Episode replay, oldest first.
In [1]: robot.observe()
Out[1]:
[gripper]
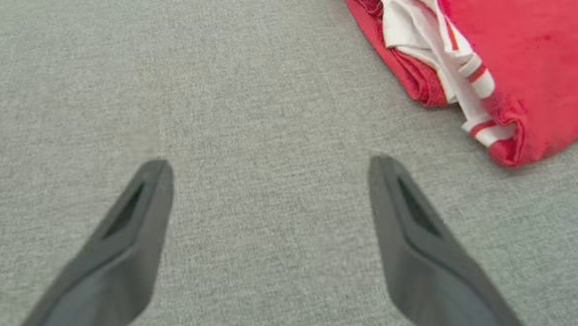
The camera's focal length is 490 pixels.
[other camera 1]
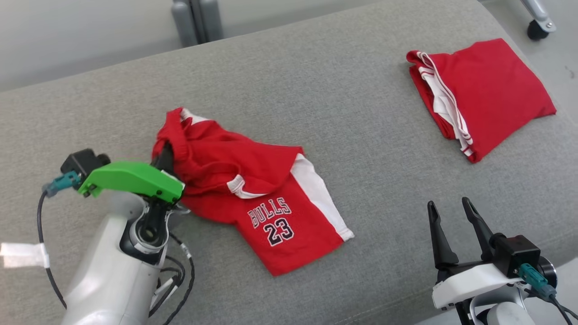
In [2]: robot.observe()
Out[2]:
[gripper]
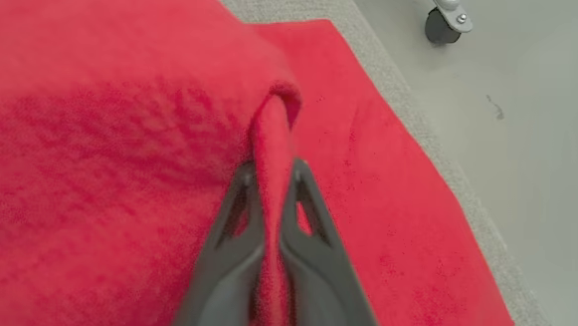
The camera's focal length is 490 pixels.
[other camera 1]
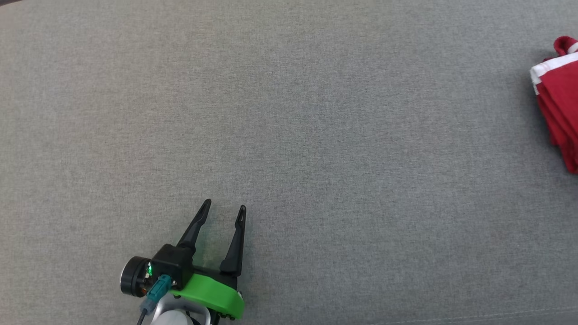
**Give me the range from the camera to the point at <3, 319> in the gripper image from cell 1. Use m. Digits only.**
0.175

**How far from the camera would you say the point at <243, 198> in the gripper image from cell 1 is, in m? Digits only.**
0.213

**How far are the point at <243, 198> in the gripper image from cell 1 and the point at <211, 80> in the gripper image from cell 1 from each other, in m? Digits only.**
0.088

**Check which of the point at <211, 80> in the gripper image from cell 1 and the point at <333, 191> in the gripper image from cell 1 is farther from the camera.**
point at <211, 80> in the gripper image from cell 1

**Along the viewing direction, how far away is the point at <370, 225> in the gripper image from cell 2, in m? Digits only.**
0.204

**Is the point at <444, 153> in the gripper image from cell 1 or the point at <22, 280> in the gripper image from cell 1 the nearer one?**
point at <22, 280> in the gripper image from cell 1

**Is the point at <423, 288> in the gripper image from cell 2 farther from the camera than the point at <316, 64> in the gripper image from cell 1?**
no

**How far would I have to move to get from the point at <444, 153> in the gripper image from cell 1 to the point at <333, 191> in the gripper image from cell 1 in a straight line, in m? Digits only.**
0.058

